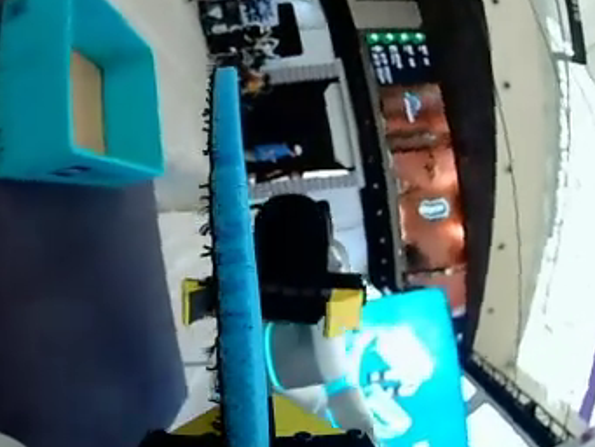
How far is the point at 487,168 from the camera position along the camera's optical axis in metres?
5.629

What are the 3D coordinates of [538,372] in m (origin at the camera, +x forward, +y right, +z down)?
(4.261, 3.613, 2.054)

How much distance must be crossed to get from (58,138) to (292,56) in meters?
7.610

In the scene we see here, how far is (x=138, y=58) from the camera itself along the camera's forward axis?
72.2 centimetres

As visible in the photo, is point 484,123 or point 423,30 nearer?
point 484,123

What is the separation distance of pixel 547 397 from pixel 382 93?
605.0cm

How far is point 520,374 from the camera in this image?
15.083 ft

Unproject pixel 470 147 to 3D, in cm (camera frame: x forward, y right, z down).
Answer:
(603.2, 310.7, -139.3)

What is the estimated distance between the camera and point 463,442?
129.5cm

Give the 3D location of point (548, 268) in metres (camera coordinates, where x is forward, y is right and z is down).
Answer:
(4.494, 3.718, 0.552)

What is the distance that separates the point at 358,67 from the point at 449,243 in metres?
3.969

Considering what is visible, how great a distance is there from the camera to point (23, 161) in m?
0.375

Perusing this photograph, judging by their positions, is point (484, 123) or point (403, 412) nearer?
point (403, 412)

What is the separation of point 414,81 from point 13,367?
25.226ft

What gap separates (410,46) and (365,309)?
684.5 centimetres

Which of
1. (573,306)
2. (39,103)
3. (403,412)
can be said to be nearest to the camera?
(39,103)

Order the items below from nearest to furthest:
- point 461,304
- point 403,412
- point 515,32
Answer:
1. point 403,412
2. point 515,32
3. point 461,304

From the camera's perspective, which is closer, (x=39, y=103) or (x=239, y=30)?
(x=39, y=103)

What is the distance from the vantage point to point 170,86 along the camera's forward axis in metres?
4.031

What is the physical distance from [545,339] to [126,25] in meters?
5.795

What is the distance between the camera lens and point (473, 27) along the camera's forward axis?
206.71 inches

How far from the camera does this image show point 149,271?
2.970 feet

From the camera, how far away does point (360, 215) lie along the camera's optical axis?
24.818 ft
